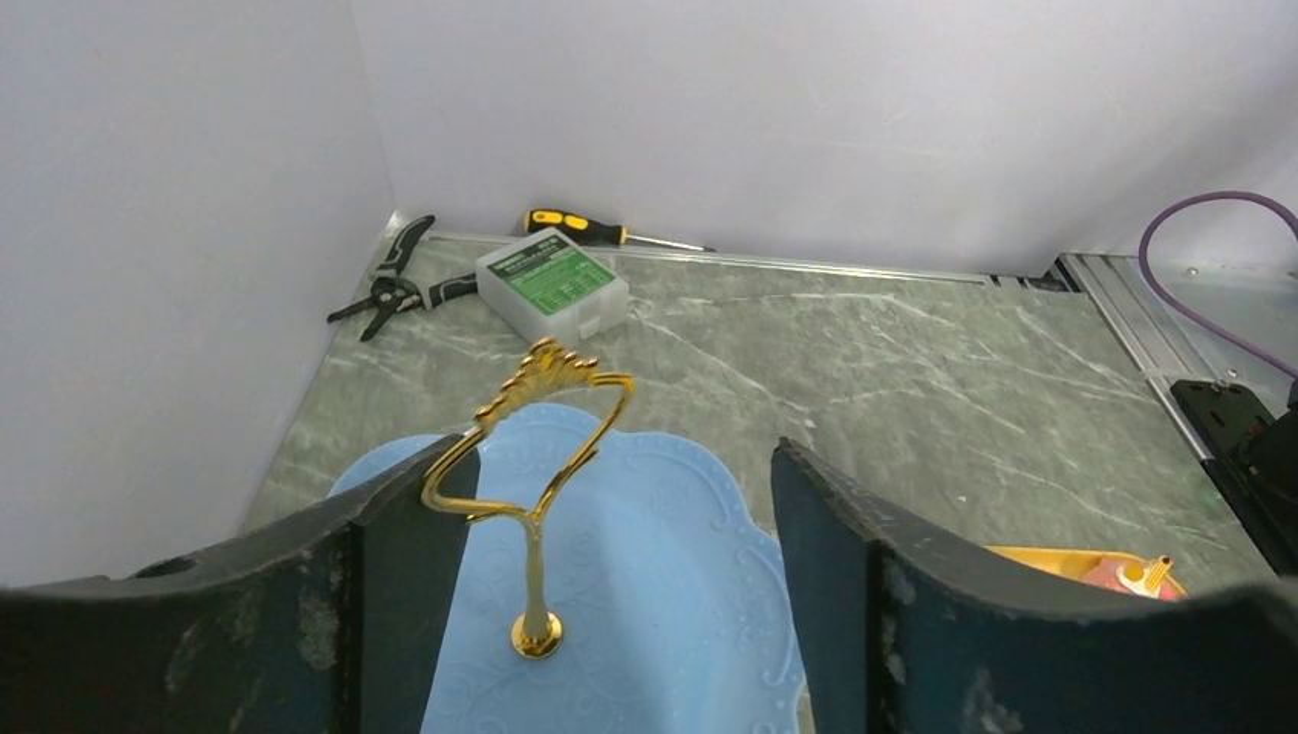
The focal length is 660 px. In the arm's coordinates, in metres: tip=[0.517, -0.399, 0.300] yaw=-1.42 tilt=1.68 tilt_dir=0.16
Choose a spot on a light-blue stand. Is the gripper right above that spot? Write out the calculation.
Light-blue stand: pixel (681, 558)
Going straight down, the gripper lands at: (616, 595)
Offset right in the image ~ 0.020 m
Offset up in the image ~ 0.013 m
Image right, in the arm's axes = (cos(yaw), sin(yaw)) = (cos(-1.42), sin(-1.42)) = (0.150, -0.989)
Image up, in the arm's axes = (-sin(yaw), cos(yaw)) = (0.989, 0.150)
Move = offset right * image right + offset up * image up = 0.020 * (0.150, -0.989) + 0.013 * (0.989, 0.150) = (0.016, -0.018) m
New position = tip + move = (0.517, -0.399) + (0.016, -0.018) = (0.533, -0.417) m
Length of the move = sqrt(0.016**2 + (-0.018)**2) = 0.024 m
Lined up (within 0.02 m)? 0.024 >= 0.02, so no
